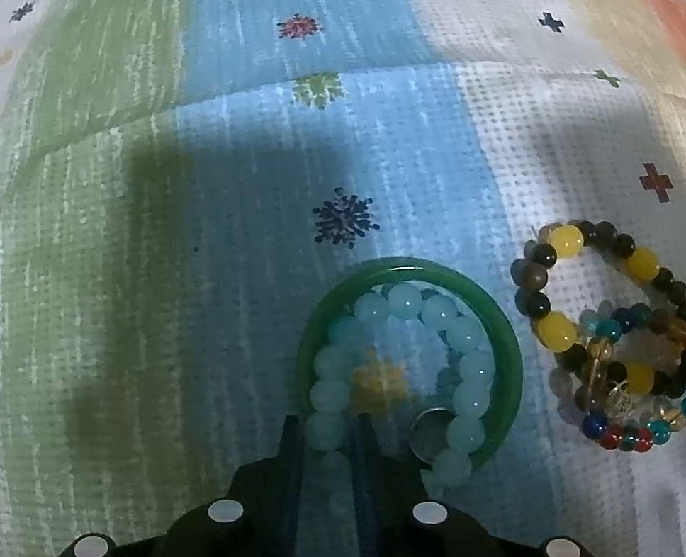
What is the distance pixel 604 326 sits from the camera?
0.133 metres

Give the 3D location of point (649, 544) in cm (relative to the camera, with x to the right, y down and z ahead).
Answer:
(11.8, 9.5, 11.1)

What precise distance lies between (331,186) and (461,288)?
5.8 cm

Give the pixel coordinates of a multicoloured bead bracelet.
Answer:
(623,440)

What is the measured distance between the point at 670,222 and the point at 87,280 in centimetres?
23.7

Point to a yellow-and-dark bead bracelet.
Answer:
(567, 240)

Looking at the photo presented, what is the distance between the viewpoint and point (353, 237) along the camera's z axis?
0.147 meters

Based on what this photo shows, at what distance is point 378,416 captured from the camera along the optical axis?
128mm

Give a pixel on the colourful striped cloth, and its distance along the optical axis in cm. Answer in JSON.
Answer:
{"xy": [248, 141], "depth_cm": 15.9}

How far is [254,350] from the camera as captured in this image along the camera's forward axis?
134 millimetres

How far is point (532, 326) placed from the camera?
0.138m

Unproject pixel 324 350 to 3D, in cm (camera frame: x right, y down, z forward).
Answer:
(-0.6, 2.2, 13.2)

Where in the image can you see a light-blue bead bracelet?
[412, 307]

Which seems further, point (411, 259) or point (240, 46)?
point (240, 46)

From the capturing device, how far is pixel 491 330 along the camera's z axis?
0.442ft

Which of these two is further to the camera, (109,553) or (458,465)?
(458,465)

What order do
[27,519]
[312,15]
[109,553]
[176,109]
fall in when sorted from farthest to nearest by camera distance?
[312,15] → [176,109] → [27,519] → [109,553]

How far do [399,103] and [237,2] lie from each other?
113 millimetres

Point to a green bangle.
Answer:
(407, 270)

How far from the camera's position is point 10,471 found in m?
0.111

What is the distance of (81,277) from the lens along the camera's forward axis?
0.455 ft
